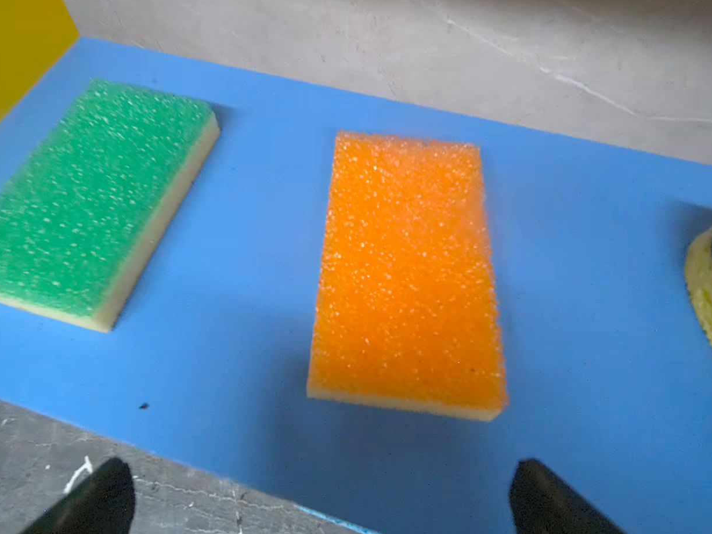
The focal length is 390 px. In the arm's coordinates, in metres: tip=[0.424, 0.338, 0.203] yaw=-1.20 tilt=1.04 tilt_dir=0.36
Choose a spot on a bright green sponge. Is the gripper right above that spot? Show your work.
Bright green sponge: at (81, 202)
Where the gripper would land: (317, 490)
Gap right in the image ≈ -0.102 m
Gap up in the image ≈ 0.101 m
Image right, in the arm's axes = (cos(yaw), sin(yaw)) = (cos(-1.20), sin(-1.20)) = (0.362, -0.932)
Image up, in the arm's axes = (-sin(yaw), cos(yaw)) = (0.932, 0.362)
Move = gap right × image right + gap up × image up = -0.102 × (0.362, -0.932) + 0.101 × (0.932, 0.362) = (0.057, 0.132) m
New position = tip + move = (0.424, 0.338) + (0.057, 0.132) = (0.481, 0.470) m
Length of the move = √(0.057² + 0.132²) = 0.144 m
Lined up (within 0.02 m)? 0.144 ≥ 0.02, so no
